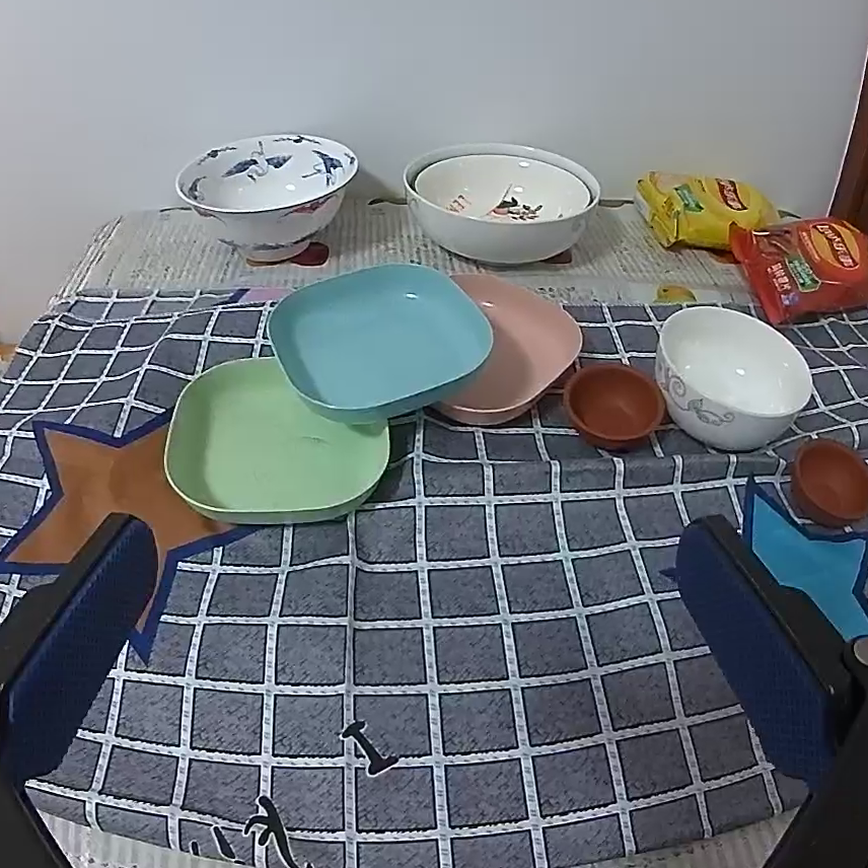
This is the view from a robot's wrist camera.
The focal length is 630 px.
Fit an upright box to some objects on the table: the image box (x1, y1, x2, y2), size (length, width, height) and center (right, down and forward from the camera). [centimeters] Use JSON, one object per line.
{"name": "small brown bowl", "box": [564, 363, 665, 450], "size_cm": [6.8, 6.5, 2.5], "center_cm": [12.6, -1.3, 43.4]}

